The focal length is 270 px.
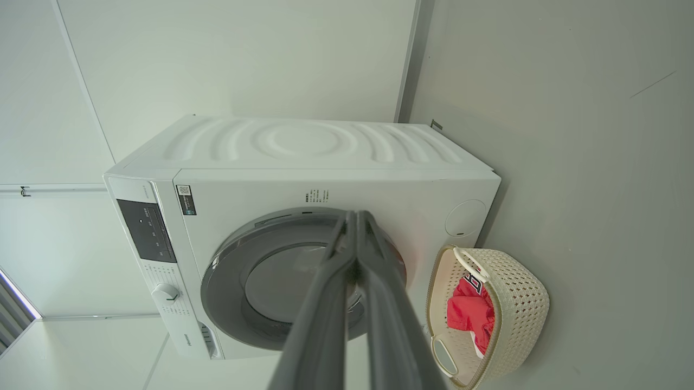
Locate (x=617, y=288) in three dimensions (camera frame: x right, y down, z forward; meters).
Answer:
(0.383, 0.100, 0.356)

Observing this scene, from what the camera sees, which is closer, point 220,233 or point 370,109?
point 220,233

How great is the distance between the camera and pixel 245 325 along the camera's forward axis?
1.919 ft

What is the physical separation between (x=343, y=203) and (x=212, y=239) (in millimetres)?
251

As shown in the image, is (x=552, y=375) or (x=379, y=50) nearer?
(x=552, y=375)

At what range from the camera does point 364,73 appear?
0.926 m

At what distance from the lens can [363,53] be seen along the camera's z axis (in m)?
0.894

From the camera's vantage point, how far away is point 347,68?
0.910 m

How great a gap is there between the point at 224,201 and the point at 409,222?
352mm

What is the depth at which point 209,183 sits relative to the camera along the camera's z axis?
436mm

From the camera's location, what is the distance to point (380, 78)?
94.3 centimetres

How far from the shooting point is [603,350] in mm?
369

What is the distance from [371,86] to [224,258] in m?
0.789

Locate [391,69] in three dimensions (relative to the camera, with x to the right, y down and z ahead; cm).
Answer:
(16.0, -52.4, 93.1)

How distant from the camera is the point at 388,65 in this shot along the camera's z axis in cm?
92.4

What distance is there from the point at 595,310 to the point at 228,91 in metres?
1.075

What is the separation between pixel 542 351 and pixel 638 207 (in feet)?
0.963

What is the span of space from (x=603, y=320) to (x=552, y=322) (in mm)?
90

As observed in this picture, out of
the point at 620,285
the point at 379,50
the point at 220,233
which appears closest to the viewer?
the point at 620,285

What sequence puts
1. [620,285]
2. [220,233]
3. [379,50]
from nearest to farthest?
[620,285] → [220,233] → [379,50]

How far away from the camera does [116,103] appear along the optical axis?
33.01 inches

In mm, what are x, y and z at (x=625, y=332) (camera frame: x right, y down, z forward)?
(384, 158, 343)

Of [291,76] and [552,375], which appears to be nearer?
[552,375]
